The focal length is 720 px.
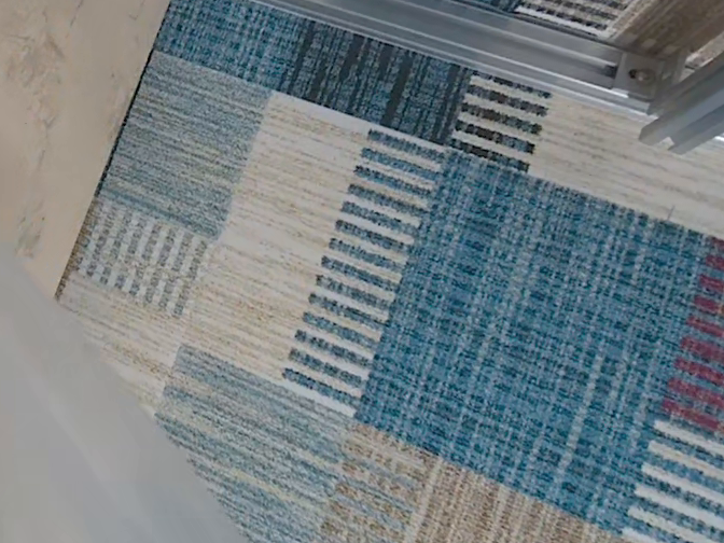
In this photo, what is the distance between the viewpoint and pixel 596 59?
2.082ft

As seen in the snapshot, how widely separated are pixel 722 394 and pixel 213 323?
1.187 feet

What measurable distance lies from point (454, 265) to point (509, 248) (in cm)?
4.2

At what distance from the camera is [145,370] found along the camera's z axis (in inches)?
22.77

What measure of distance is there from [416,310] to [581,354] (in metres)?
0.117

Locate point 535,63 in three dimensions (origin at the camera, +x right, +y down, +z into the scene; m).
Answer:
(0.123, -0.153, 0.638)

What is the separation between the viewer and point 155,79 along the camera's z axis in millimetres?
612

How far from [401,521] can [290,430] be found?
0.100m

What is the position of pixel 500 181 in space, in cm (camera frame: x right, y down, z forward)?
(9.7, -6.7, 63.5)

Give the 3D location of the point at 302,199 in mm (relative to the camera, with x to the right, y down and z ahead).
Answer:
(-53, -56, 614)

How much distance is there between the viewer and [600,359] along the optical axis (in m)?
0.624

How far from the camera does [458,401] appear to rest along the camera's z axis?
0.606 m

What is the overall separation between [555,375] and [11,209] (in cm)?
42.0

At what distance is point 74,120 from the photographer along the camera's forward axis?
1.411ft

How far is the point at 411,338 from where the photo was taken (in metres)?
0.609

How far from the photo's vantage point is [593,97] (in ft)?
2.111

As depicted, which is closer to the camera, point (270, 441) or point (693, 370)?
point (270, 441)

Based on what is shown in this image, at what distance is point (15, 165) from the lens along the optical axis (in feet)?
1.189

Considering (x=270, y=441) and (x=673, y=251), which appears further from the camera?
(x=673, y=251)

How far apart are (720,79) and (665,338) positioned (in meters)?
0.183

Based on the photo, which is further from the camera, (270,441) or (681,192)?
(681,192)
